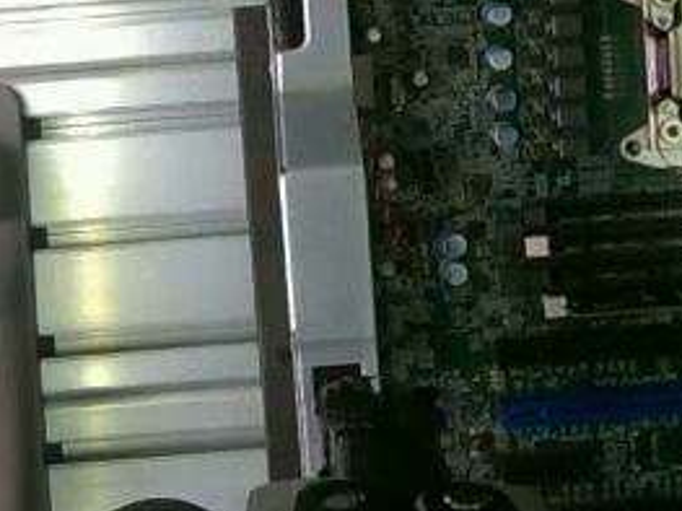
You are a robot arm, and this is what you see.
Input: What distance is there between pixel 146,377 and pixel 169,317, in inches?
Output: about 0.9 in
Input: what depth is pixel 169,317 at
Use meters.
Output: about 0.374 m
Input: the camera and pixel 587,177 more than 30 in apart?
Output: no
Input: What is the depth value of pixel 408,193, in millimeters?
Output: about 351 mm
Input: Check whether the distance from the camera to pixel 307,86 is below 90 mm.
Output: no
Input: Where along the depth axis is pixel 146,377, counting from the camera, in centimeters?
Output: about 37.8 cm
